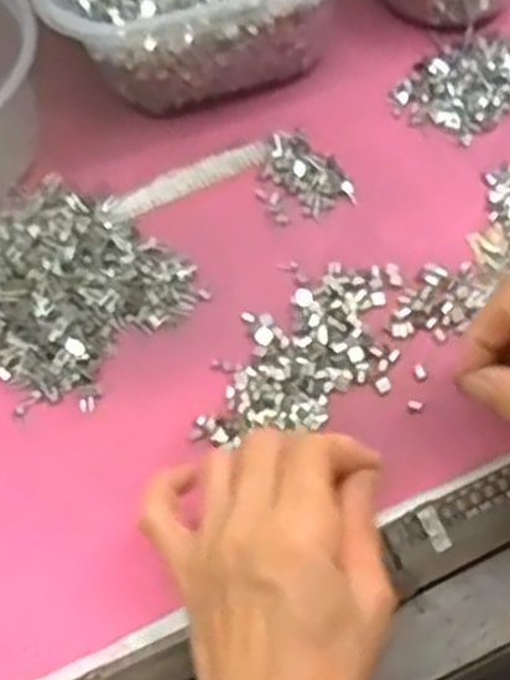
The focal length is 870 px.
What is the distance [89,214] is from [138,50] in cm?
8.3

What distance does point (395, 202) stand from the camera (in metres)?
0.482

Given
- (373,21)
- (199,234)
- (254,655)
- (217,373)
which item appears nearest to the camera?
(254,655)

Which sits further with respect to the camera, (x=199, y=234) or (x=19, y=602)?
(x=199, y=234)

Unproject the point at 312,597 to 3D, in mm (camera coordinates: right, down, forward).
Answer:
(19, 88, 290)

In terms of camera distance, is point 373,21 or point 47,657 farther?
point 373,21

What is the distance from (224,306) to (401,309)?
0.291ft

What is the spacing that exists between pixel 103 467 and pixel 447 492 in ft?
0.521

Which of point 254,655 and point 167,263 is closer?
point 254,655

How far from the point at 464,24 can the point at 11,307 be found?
303mm

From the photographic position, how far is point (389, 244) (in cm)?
46.8

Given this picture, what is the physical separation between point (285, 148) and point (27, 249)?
0.478 feet

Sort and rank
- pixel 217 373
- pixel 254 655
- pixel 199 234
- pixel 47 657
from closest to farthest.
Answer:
pixel 254 655 < pixel 47 657 < pixel 217 373 < pixel 199 234

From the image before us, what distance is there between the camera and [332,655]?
0.292m

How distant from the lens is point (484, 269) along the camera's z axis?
452 millimetres

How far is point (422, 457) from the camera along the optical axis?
0.401 metres

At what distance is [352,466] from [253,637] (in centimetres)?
8.6

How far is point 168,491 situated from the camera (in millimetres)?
347

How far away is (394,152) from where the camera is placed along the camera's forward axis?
498 millimetres

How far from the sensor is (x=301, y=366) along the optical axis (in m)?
0.429

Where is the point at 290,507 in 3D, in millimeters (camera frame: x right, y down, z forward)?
(12, 59, 306)

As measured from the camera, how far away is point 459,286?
447 mm

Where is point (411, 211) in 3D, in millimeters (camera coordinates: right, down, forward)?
(84, -66, 478)
